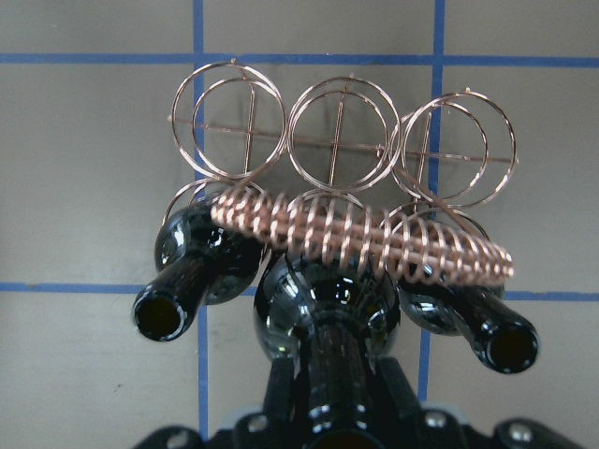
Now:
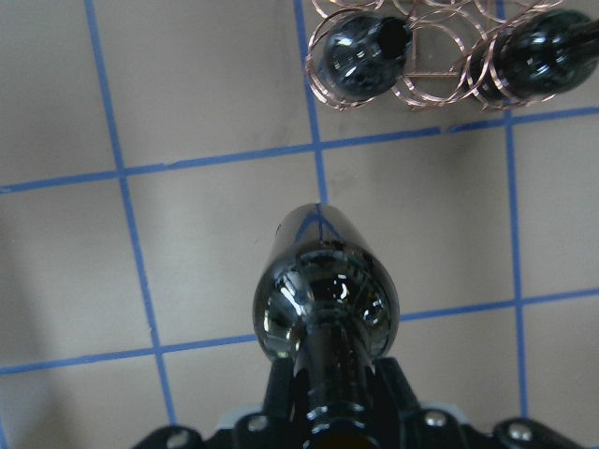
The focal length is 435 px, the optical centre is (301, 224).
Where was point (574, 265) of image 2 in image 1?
out of view
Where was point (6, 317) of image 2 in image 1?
out of view
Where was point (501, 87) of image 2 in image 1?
hidden
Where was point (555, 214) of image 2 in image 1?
[471, 409]
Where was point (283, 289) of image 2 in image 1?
moved
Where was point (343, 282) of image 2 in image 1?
moved
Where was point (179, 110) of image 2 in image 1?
[48, 229]
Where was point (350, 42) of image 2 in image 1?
[182, 241]
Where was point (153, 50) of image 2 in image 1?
[27, 160]
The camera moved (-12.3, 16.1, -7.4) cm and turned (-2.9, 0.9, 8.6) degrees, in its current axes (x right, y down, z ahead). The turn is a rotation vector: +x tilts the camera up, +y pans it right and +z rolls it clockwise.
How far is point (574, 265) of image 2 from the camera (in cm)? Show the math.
Same point in image 1: out of view, so can't triangulate
Depth ~ 57.0 cm
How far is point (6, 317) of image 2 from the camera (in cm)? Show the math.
Same point in image 1: out of view, so can't triangulate
Depth ~ 57.2 cm
